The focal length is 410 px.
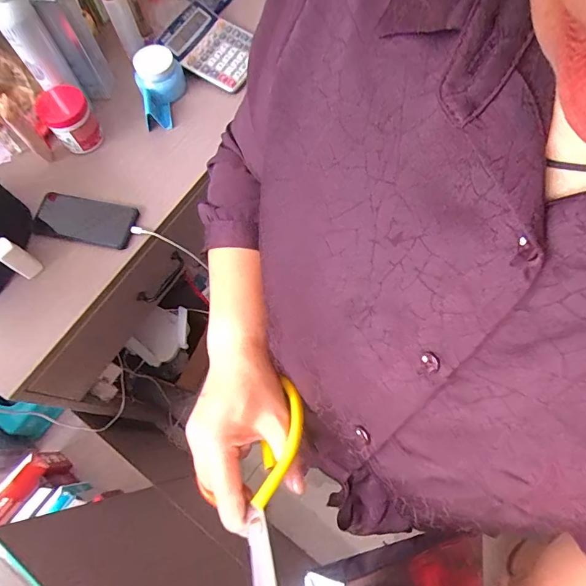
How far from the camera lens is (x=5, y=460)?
0.74 meters

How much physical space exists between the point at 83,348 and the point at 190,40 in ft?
1.99

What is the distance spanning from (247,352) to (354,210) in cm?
15.8

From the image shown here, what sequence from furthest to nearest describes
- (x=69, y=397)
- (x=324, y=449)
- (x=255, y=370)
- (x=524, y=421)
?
1. (x=69, y=397)
2. (x=324, y=449)
3. (x=255, y=370)
4. (x=524, y=421)

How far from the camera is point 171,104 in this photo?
75.7 cm

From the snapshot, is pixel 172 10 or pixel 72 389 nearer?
pixel 72 389

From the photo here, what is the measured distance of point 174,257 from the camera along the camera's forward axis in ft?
2.38

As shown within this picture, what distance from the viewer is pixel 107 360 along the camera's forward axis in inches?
29.86

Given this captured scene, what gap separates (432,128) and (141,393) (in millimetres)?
1141

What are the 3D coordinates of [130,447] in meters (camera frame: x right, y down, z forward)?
(-0.477, 0.454, 1.192)

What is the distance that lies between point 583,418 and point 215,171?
1.125 ft

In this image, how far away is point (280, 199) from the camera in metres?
0.27

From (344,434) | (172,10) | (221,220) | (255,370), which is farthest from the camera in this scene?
(172,10)

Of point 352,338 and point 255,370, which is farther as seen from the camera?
point 255,370

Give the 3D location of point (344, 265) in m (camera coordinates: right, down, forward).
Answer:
(0.030, -0.016, 0.232)

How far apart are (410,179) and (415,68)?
0.05 meters

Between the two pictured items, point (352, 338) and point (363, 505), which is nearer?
point (352, 338)

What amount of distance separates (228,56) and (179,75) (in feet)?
0.36

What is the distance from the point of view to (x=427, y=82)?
0.18 meters

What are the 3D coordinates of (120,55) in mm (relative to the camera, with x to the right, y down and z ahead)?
(-326, -448, 766)

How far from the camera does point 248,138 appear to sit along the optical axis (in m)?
0.35

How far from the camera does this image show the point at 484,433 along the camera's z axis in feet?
0.66

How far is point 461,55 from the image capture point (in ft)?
0.49
